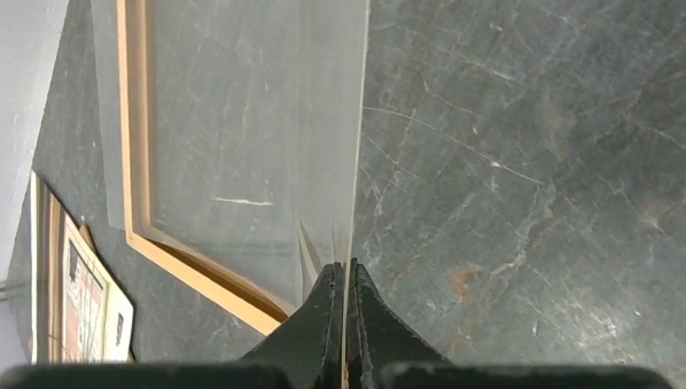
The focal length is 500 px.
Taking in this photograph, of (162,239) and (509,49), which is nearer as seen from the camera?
(509,49)

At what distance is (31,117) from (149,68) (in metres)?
0.333

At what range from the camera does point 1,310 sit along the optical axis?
3.030 feet

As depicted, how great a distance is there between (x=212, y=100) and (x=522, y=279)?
0.235 meters

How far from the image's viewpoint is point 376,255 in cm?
25.0

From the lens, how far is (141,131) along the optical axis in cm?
41.3

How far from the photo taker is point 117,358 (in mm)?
514

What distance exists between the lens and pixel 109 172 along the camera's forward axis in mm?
477

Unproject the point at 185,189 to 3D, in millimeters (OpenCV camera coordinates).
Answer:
(-119, -3, 379)

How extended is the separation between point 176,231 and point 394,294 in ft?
0.723

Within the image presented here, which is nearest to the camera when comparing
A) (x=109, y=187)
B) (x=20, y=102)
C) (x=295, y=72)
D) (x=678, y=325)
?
(x=678, y=325)

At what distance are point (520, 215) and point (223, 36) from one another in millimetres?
222

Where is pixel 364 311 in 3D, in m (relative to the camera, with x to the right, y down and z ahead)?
(0.004, 0.024, 0.101)

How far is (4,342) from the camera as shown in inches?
35.19

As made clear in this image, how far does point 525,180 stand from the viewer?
19.2 centimetres

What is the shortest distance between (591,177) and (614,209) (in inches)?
0.54

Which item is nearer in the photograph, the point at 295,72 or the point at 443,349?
the point at 443,349

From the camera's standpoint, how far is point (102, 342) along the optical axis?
21.30 inches

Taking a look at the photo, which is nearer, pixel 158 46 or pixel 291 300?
pixel 291 300

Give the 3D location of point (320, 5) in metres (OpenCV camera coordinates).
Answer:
(-0.011, -0.096, 0.257)

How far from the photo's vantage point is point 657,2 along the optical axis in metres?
0.156

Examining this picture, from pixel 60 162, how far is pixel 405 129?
495mm

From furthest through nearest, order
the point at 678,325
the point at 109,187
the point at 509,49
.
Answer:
1. the point at 109,187
2. the point at 509,49
3. the point at 678,325
